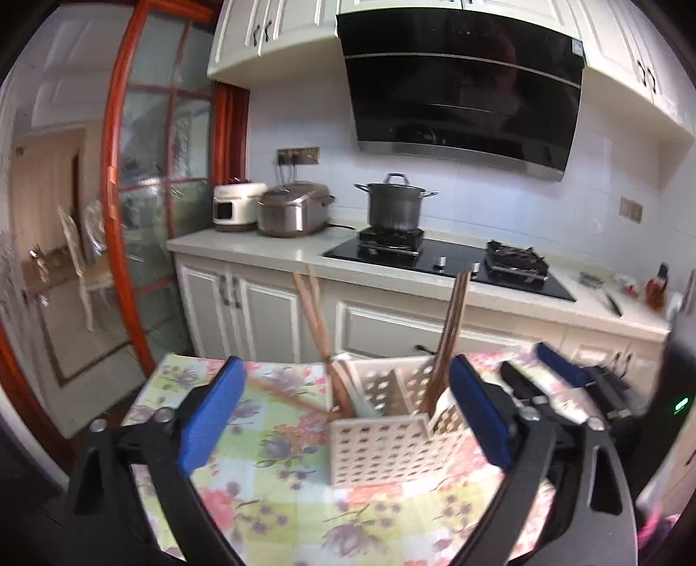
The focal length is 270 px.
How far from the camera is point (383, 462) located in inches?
9.20

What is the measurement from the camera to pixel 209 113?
1164mm

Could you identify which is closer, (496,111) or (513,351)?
(513,351)

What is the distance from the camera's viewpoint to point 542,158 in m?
0.760

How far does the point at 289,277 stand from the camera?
82.5 centimetres

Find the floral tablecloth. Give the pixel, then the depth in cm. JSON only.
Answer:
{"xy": [270, 479], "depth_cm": 25.9}

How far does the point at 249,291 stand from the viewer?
921 millimetres

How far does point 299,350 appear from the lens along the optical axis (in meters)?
0.930

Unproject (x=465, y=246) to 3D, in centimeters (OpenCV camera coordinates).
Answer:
(49.9, -17.0, 104.9)

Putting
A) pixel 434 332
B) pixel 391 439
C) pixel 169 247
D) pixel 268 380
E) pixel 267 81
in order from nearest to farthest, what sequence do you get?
pixel 391 439 → pixel 268 380 → pixel 434 332 → pixel 169 247 → pixel 267 81

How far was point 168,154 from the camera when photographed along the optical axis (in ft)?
3.336

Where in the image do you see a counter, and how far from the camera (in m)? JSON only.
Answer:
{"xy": [261, 252], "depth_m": 0.861}

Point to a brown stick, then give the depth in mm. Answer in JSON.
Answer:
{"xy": [291, 398], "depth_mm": 400}

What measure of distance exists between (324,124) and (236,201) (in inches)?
22.78

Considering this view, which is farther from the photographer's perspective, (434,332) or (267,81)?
(267,81)

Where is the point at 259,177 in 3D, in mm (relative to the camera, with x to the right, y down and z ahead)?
(-502, -624, 1398)

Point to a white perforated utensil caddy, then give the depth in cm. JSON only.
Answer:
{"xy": [383, 449], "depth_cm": 22.2}

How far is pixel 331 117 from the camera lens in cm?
113.7

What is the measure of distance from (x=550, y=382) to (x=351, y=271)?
1.859 ft

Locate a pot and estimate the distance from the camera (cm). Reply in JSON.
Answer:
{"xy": [396, 204], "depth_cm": 84.0}

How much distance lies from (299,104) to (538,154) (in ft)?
3.820

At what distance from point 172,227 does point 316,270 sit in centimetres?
95.9
